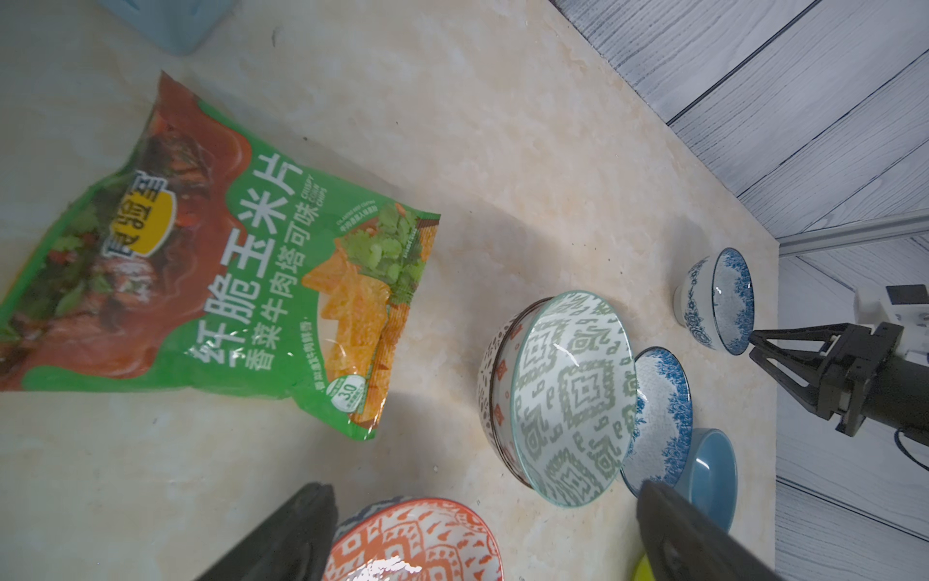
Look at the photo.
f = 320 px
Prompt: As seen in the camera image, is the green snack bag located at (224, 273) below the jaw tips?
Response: no

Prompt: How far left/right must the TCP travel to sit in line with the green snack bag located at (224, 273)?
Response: 102 mm to the left

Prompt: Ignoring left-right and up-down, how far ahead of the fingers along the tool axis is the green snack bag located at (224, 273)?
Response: ~62 mm

